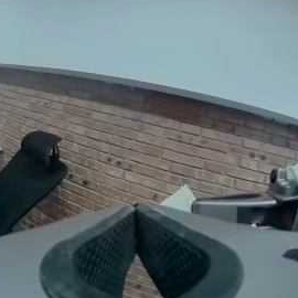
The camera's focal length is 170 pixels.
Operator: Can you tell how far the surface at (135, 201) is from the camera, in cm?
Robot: 93.5 centimeters
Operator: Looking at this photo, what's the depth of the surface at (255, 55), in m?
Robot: 0.778 meters
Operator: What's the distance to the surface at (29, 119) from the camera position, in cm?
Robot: 104.7 centimeters
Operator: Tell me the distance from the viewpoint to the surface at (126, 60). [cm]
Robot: 85.2 centimeters
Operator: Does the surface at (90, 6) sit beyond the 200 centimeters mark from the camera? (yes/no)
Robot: no
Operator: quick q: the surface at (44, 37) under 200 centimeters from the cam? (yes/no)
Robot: yes
